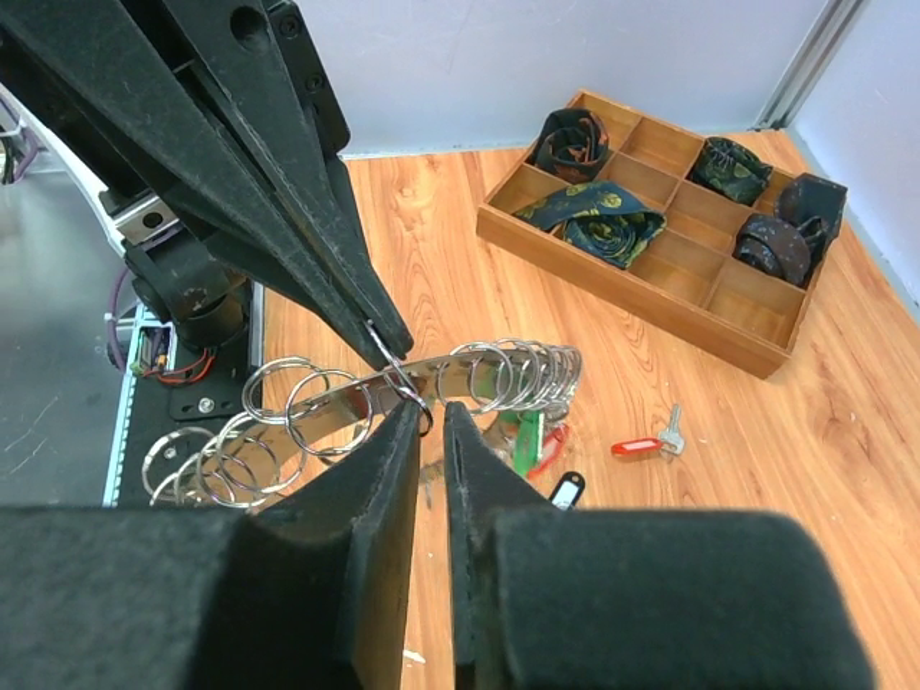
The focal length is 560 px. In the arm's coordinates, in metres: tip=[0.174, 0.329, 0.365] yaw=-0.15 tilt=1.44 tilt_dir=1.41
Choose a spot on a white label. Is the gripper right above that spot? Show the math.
White label: at (565, 492)
Spot straight below the gripper: (412, 602)
Gap right in the picture ≈ 0.131 m
Gap up in the picture ≈ 0.091 m
Picture right, in the arm's axes = (cos(yaw), sin(yaw)) = (cos(-0.15), sin(-0.15)) = (0.989, -0.149)
Picture up, in the arm's axes = (-sin(yaw), cos(yaw)) = (0.149, 0.989)
Move = gap right × picture right + gap up × picture up = 0.131 × (0.989, -0.149) + 0.091 × (0.149, 0.989) = (0.143, 0.070) m
New position = tip + move = (0.174, 0.329) + (0.143, 0.070) = (0.317, 0.399) m
Distance to move = √(0.143² + 0.070²) = 0.159 m
Lined up (within 0.02 m)? 0.159 ≥ 0.02, so no
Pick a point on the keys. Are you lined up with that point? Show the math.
Keys: at (637, 446)
Spot straight below the gripper: (412, 602)
Gap right in the picture ≈ 0.201 m
Gap up in the picture ≈ 0.133 m
Picture right, in the arm's axes = (cos(yaw), sin(yaw)) = (cos(-0.15), sin(-0.15)) = (0.989, -0.149)
Picture up, in the arm's axes = (-sin(yaw), cos(yaw)) = (0.149, 0.989)
Move = gap right × picture right + gap up × picture up = 0.201 × (0.989, -0.149) + 0.133 × (0.149, 0.989) = (0.219, 0.102) m
New position = tip + move = (0.174, 0.329) + (0.219, 0.102) = (0.393, 0.431) m
Distance to move = √(0.219² + 0.102²) = 0.242 m
Lined up (within 0.02 m)? 0.242 ≥ 0.02, so no
